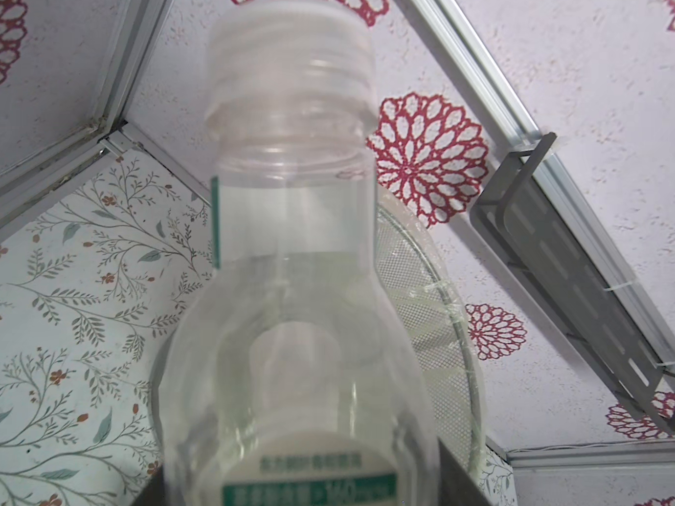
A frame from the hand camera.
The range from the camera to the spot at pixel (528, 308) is 601 millimeters.
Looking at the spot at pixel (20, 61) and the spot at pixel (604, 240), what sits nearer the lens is the spot at pixel (20, 61).
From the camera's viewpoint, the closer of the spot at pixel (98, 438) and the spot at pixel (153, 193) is the spot at pixel (98, 438).
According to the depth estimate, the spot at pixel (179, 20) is 422 millimeters from the camera.
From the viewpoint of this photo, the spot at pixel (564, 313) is 448 millimeters away.
